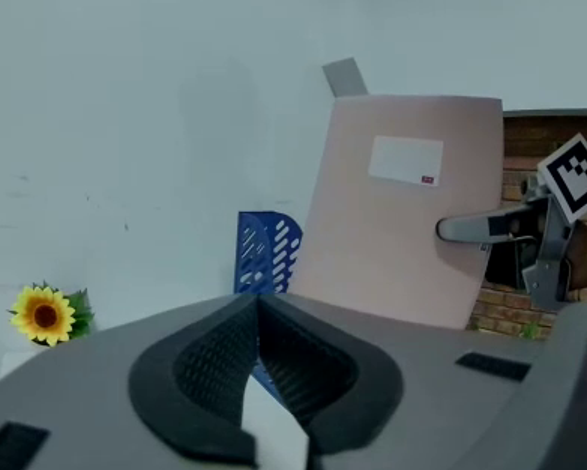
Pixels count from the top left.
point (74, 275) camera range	0.31 m
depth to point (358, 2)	0.67 m
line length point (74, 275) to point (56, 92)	0.35 m
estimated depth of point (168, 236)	0.45 m
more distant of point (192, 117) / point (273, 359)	Point (192, 117)
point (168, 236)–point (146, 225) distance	0.06 m
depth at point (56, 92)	0.21 m
